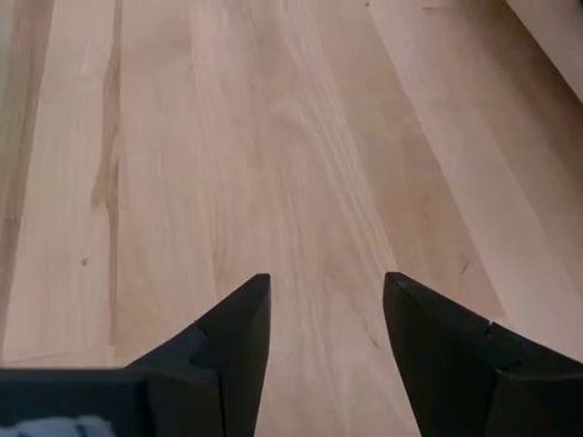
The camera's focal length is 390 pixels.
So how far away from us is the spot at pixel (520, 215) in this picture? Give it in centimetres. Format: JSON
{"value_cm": 22.8}
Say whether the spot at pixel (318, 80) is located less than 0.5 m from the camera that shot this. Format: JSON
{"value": true}
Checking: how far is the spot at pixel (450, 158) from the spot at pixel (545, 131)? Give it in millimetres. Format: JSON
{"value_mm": 77}
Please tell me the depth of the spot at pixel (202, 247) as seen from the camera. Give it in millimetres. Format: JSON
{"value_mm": 201}
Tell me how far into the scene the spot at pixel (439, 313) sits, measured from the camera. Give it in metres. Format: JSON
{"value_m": 0.078}
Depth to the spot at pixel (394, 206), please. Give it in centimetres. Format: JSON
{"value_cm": 22.4}
